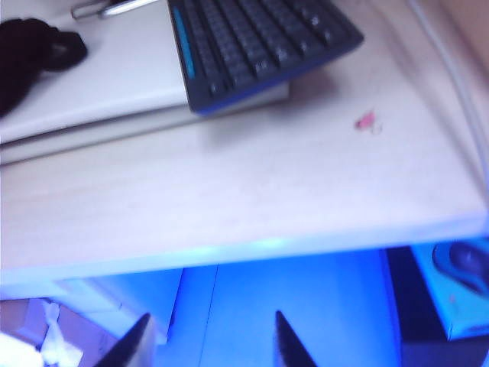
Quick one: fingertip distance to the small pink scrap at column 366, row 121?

250 millimetres

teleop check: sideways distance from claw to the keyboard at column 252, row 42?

Right 7 millimetres

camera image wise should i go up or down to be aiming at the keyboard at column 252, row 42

Up

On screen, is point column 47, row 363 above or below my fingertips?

Below

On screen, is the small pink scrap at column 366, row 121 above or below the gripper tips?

Above

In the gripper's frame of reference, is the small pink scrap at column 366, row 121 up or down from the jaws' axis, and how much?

Down 31 millimetres

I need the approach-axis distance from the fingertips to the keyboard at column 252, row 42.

255 millimetres

